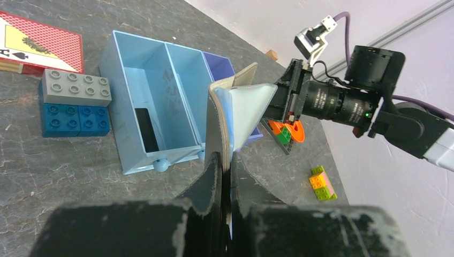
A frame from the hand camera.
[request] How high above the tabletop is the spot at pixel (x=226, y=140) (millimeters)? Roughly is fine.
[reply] 210 mm
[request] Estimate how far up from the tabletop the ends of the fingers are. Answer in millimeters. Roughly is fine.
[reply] 194 mm
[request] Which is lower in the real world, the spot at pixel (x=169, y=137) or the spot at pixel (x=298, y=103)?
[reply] The spot at pixel (x=169, y=137)
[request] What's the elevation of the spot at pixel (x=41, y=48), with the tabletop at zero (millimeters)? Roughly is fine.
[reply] 21 mm
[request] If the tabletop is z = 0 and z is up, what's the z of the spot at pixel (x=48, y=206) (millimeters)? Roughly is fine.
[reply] 0 mm
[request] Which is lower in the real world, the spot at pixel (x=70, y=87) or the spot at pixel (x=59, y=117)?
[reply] The spot at pixel (x=59, y=117)
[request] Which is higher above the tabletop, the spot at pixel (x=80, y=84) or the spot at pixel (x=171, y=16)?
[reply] The spot at pixel (x=80, y=84)
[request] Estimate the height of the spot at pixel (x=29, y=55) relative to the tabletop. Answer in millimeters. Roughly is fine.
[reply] 20 mm
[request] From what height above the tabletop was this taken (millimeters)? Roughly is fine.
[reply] 295 mm
